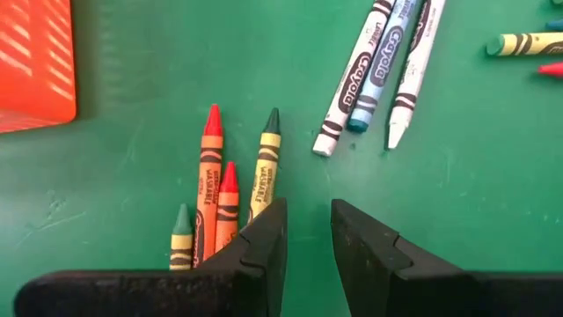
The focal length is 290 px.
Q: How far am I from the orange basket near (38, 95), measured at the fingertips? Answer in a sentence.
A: The gap is 110 mm.
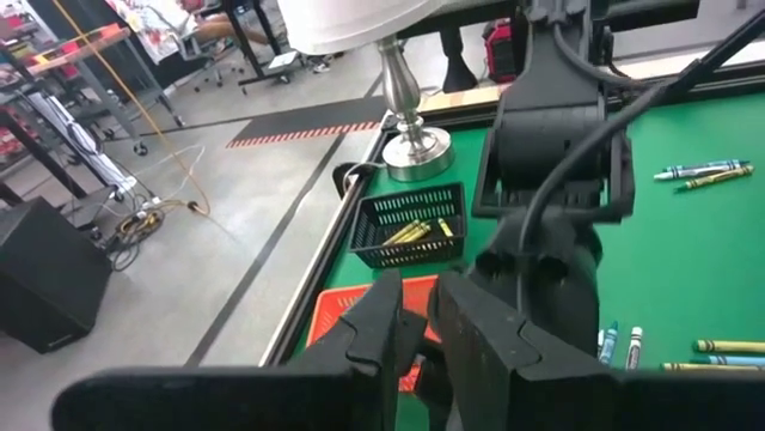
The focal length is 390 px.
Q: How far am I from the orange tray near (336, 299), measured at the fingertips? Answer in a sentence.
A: The gap is 358 mm.
